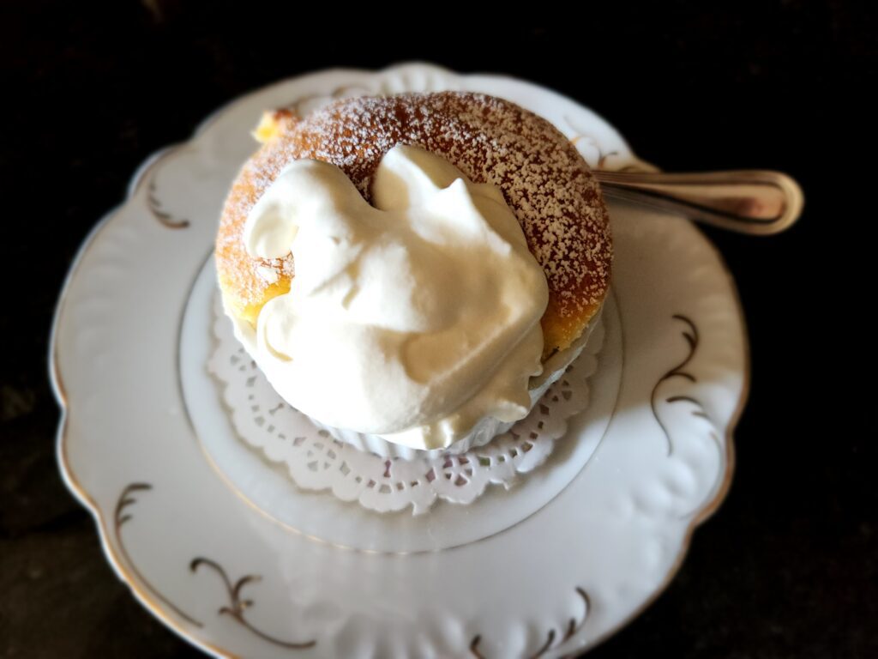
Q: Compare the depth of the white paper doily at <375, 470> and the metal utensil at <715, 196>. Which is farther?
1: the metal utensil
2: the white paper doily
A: 1
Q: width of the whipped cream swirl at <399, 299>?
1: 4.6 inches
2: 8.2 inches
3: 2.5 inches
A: 3
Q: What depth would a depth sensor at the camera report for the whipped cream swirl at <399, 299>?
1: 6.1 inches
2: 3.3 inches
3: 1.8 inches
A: 1
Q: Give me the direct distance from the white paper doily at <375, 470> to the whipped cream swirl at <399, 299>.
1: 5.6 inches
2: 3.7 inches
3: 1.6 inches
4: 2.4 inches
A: 4
